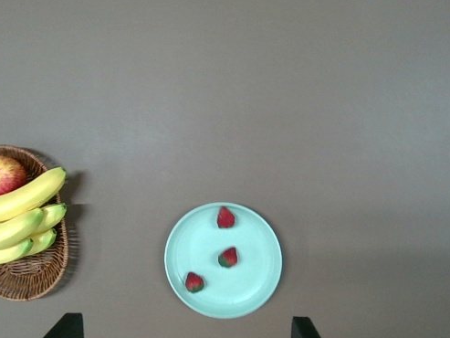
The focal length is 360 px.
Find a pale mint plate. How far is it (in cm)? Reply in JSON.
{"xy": [236, 290], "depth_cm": 61.9}
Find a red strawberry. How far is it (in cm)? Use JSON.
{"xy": [228, 258], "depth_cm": 60.3}
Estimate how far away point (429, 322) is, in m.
0.60
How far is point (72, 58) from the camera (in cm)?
61.1
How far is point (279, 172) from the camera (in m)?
0.60
